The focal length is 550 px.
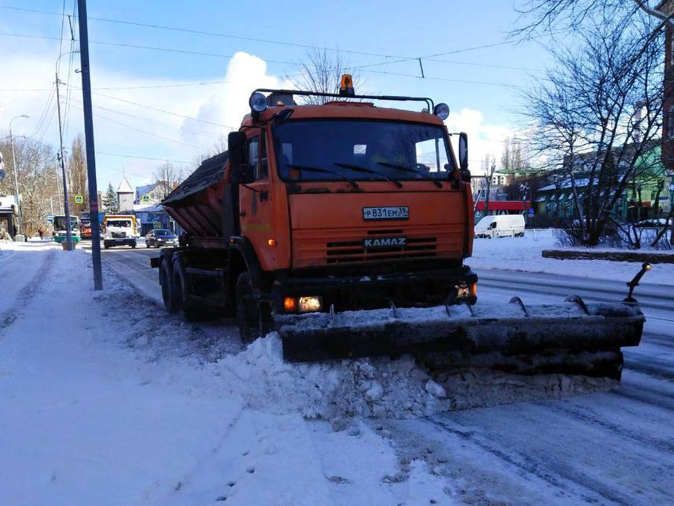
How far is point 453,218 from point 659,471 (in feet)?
10.0

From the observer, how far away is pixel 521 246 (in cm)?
2795

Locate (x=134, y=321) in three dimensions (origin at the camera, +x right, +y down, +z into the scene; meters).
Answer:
(-3.31, 1.13, 8.96)

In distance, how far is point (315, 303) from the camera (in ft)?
16.8

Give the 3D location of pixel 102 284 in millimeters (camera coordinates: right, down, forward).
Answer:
(-6056, 813, 14173)

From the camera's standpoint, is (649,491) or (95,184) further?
(95,184)

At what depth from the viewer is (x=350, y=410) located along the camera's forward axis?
4143 mm

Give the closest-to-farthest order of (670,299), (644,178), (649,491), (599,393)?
(649,491), (599,393), (670,299), (644,178)

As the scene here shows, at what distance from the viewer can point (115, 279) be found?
54.5ft

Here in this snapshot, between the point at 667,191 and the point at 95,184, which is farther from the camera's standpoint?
the point at 667,191

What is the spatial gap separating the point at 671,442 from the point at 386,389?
198cm

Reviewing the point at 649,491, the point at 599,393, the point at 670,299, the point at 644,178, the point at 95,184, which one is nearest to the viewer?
the point at 649,491

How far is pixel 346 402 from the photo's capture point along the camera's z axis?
4.20 meters

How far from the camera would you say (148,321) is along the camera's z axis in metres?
9.03

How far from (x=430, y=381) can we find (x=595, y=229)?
18301mm

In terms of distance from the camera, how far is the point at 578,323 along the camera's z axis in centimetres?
432

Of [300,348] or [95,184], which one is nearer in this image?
[300,348]

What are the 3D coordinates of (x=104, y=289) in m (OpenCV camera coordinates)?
(-5.84, 0.92, 13.79)

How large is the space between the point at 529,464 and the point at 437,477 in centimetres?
64

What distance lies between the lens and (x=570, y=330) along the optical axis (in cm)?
431

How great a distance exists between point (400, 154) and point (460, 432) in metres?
3.06

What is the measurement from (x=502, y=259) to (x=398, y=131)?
17.2 meters

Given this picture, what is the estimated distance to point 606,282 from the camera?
13661 millimetres
